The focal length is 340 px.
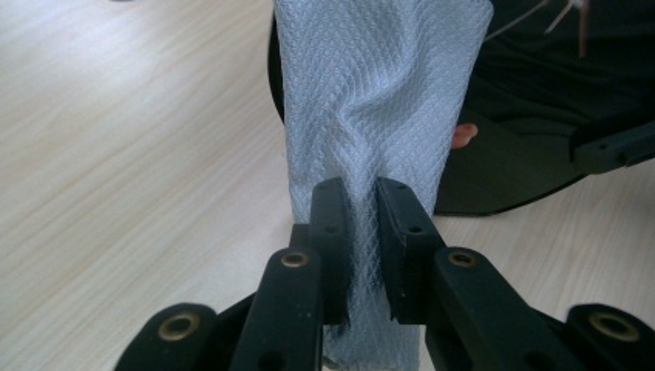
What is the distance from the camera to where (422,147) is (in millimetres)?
102

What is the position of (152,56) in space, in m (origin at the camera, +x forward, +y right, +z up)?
(0.279, -0.147, 0.108)

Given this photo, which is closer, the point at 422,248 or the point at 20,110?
the point at 422,248

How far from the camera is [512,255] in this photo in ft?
0.770

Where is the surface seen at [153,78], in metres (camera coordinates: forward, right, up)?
(0.270, -0.141, 0.087)

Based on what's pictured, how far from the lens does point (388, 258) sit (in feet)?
0.260

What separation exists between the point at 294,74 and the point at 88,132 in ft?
0.707

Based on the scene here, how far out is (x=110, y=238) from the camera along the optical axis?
211mm

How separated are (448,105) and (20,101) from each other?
303 millimetres

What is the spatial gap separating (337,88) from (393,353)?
7.4 cm

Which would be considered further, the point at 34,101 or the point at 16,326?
the point at 34,101

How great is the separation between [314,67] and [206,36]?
0.795 ft

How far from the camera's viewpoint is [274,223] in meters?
0.227

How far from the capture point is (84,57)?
270mm

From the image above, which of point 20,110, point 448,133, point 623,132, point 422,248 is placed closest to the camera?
point 422,248

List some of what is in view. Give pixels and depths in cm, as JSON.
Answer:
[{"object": "dark tray", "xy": [490, 183], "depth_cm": 21.8}, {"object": "woven cloth", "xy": [379, 93], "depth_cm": 9.9}]

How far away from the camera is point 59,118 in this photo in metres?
0.244

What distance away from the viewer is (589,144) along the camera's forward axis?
0.179 metres
